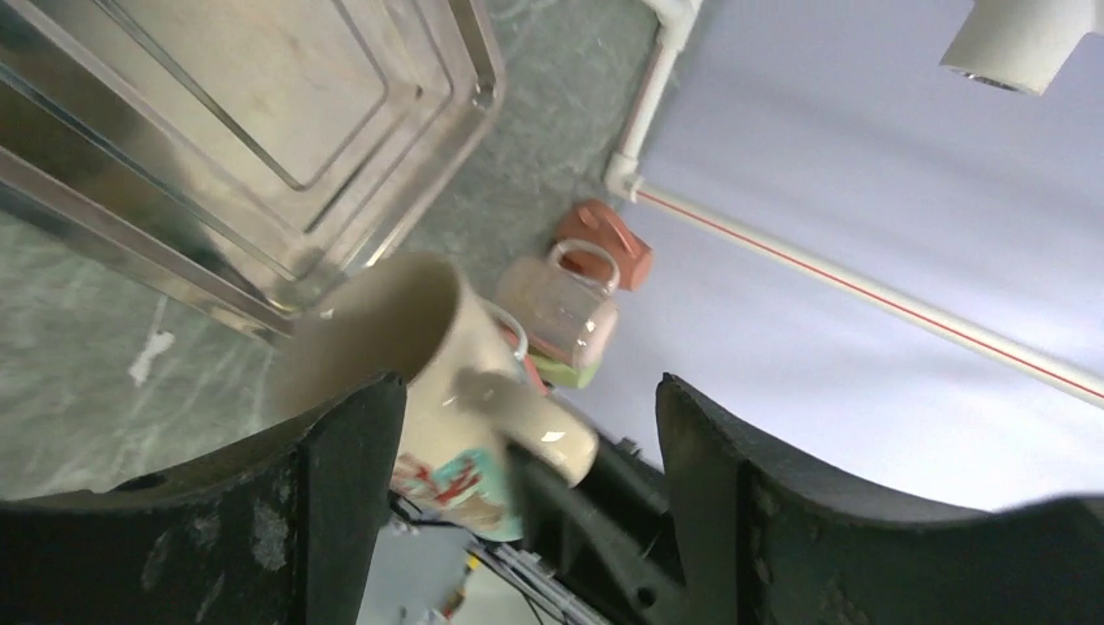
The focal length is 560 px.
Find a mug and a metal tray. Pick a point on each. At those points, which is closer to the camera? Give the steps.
Mug: pixel (400, 322), depth ≈ 23.5 cm
Metal tray: pixel (240, 136), depth ≈ 28.4 cm
Comparison: 23.5 < 28.4
Answer: mug
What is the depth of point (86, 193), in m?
0.238
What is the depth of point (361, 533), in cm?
11.6
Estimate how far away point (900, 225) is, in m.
0.715
